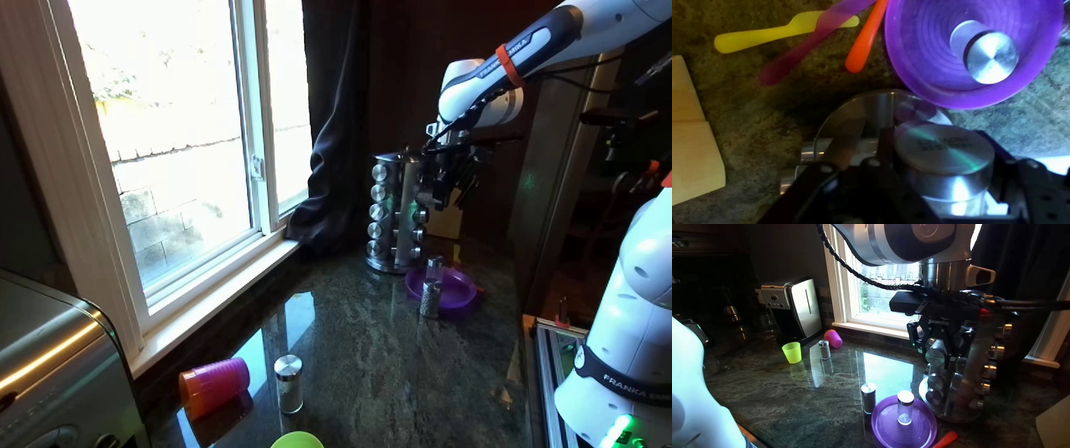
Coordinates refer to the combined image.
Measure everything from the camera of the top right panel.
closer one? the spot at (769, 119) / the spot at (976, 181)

The spot at (976, 181)

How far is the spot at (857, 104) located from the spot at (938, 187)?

9.7 inches

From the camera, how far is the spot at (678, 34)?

14.7 inches

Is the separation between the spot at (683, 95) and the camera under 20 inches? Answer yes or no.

Yes

